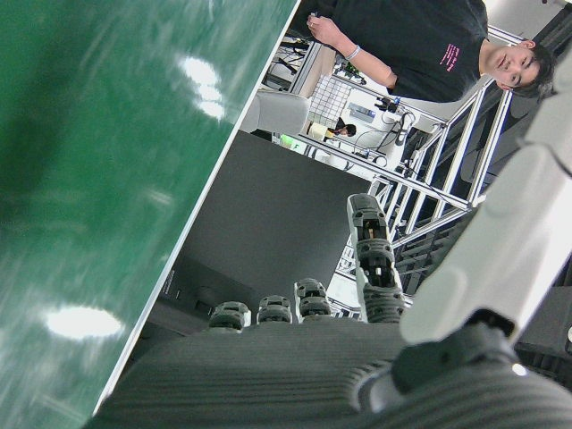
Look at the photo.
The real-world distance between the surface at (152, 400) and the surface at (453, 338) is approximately 56 mm.
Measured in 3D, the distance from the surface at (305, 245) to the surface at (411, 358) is 524 mm.
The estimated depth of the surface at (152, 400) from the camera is 78 mm.
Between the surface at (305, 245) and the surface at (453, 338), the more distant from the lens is the surface at (305, 245).
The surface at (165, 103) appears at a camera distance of 149 mm.
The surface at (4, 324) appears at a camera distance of 107 mm.
